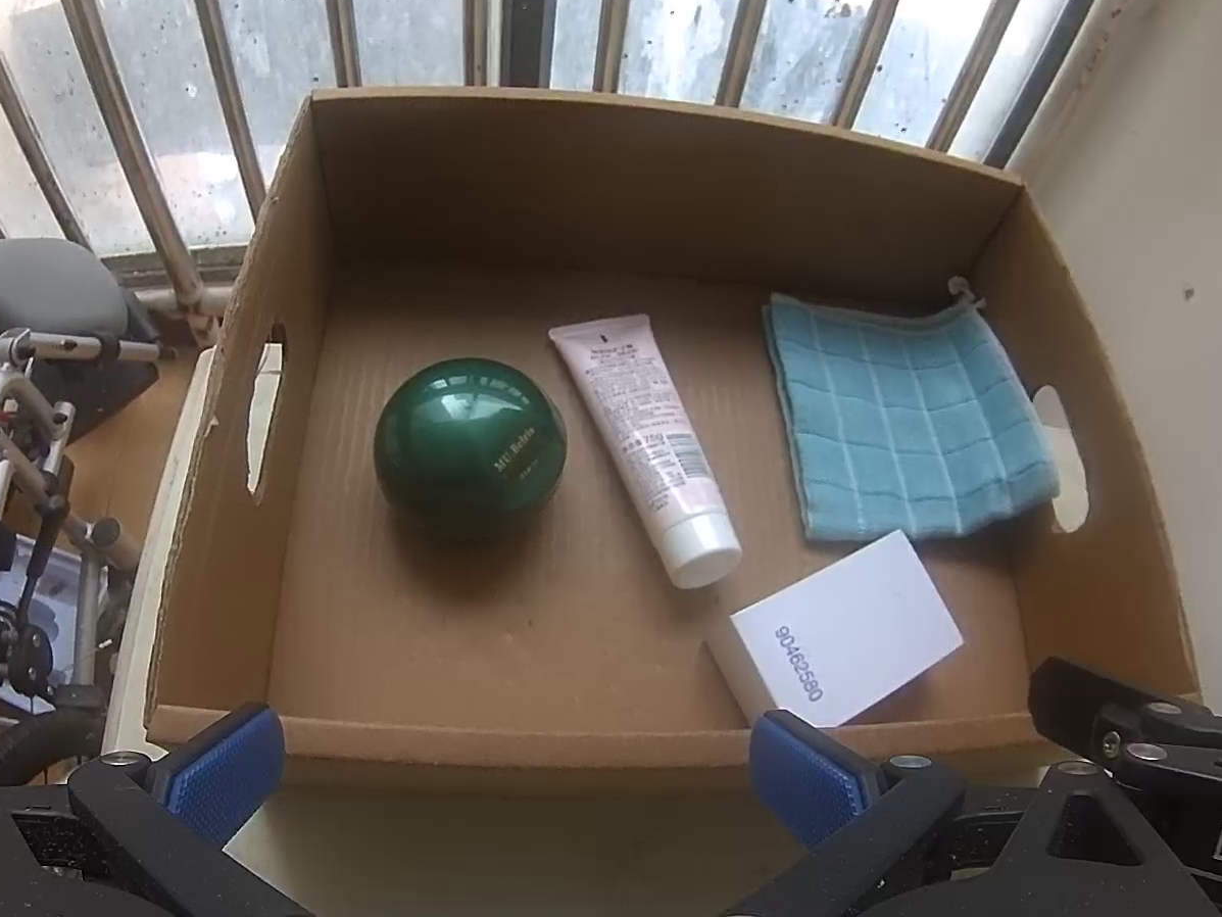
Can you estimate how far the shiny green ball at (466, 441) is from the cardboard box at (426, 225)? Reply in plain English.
Best guess: 5.5in.
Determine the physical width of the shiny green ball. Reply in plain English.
That'd be about 3.1in.
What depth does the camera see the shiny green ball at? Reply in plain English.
Looks like 11.6in.
